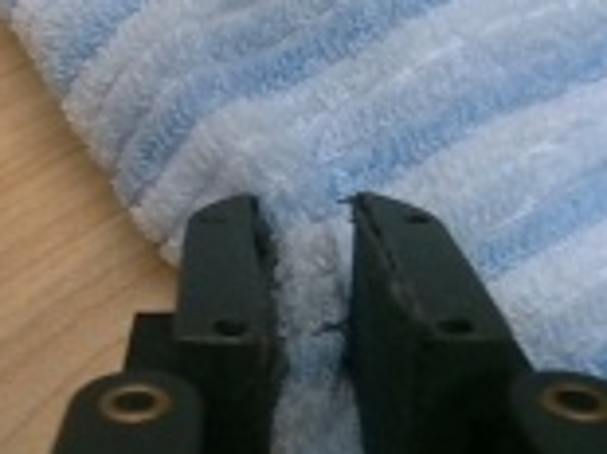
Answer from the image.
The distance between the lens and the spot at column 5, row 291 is 4.4 inches.
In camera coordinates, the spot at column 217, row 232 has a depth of 3.6 inches.
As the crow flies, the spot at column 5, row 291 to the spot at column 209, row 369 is 2.0 inches.
